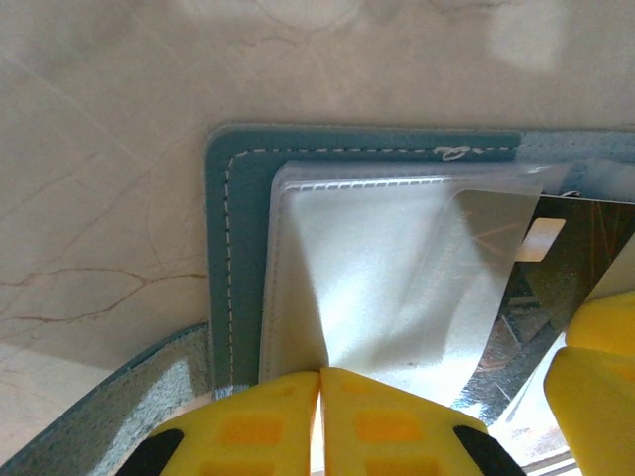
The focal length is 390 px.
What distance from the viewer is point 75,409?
0.063m

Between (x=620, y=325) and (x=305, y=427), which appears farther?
(x=620, y=325)

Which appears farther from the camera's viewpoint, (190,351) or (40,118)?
(190,351)

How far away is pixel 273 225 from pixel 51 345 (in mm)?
48

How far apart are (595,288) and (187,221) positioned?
10.4cm

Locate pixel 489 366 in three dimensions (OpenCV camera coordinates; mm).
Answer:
(50, 36, 109)

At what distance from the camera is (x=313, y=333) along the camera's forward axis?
81 millimetres

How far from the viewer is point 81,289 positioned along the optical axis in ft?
0.222

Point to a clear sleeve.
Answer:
(356,258)

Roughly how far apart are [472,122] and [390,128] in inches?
0.68

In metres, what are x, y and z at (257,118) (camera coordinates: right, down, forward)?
(-0.008, -0.019, 0.060)

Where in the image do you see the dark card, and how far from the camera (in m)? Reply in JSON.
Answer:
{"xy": [580, 243], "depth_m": 0.089}

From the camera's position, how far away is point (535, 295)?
9.5 centimetres

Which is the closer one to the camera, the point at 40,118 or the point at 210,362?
the point at 40,118

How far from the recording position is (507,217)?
0.078 m

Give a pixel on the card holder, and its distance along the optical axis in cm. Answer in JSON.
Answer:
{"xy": [234, 249], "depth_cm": 6.8}

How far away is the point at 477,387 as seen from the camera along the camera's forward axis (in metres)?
0.115

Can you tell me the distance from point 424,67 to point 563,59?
0.094ft

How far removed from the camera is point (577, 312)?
0.106 meters

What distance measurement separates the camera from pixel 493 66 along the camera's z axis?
0.067 meters
